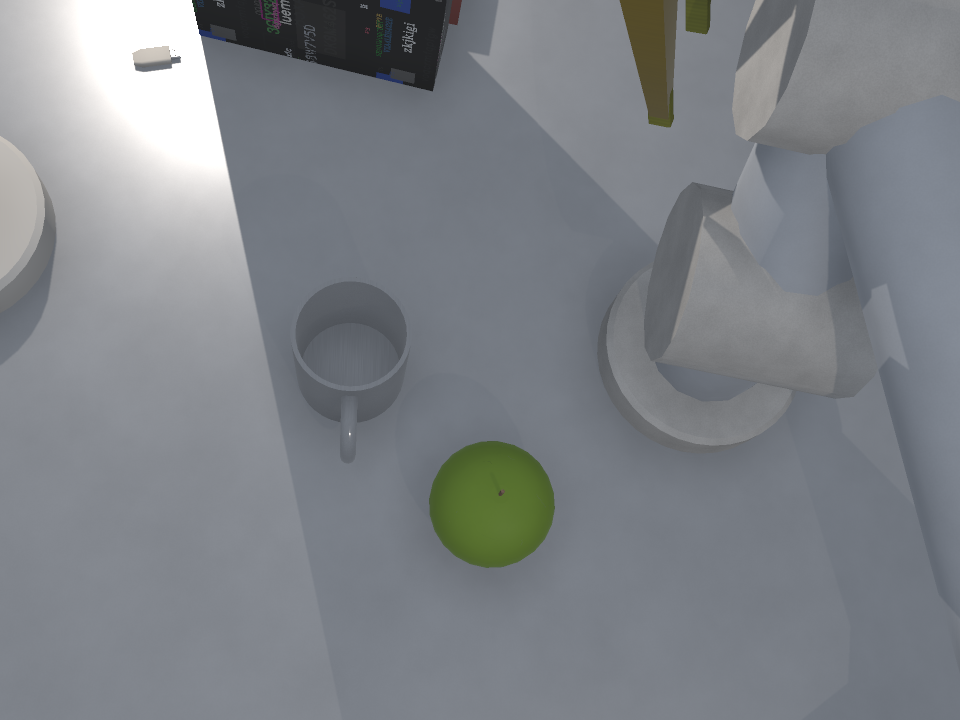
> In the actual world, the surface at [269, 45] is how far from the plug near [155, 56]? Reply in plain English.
~84 mm
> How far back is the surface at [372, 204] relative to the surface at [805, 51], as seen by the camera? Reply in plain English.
By about 294 mm.
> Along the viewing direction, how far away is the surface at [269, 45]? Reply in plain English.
Approximately 760 mm.
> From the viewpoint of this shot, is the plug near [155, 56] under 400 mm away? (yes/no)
no
